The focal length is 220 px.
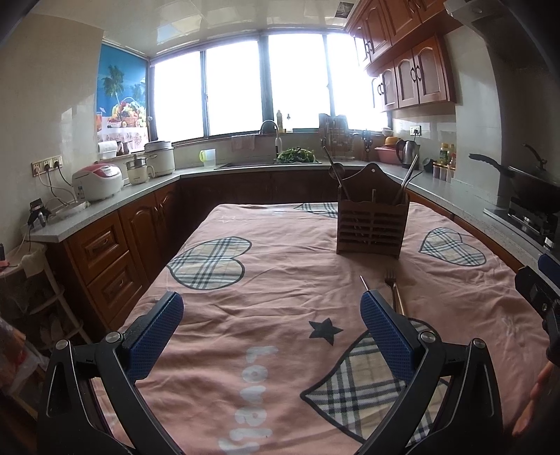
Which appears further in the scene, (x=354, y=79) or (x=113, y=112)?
(x=354, y=79)

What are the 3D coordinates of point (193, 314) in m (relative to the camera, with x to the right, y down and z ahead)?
(-0.112, 0.124, 0.286)

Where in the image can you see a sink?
[266, 163]

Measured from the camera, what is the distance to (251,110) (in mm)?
1989

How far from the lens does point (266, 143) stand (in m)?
1.886

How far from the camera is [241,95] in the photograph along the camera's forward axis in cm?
193.2

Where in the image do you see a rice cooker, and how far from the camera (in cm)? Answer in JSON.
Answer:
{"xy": [98, 182], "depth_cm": 90.1}

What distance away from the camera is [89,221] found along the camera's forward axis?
697 millimetres

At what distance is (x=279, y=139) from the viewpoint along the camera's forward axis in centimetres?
177.3

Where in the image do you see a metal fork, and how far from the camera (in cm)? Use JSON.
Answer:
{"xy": [390, 277], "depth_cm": 33.6}

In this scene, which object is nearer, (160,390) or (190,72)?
(160,390)

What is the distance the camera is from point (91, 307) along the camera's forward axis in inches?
26.26

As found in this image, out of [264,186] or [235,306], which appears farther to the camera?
[264,186]

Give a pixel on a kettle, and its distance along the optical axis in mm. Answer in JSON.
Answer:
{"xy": [408, 152], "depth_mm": 1319}

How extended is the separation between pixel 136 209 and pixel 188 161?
3.758ft

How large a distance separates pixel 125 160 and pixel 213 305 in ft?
5.607

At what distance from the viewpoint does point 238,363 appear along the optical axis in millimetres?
213

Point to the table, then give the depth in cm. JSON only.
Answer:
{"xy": [280, 266], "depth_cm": 39.8}

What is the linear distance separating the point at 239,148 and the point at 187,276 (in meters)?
1.778

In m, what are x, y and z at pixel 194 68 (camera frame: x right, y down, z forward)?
(-0.829, -1.784, 1.802)

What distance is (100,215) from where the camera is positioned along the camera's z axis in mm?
770

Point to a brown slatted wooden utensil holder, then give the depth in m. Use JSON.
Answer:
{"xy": [371, 224], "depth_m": 0.390}

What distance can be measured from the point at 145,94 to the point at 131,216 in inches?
71.38
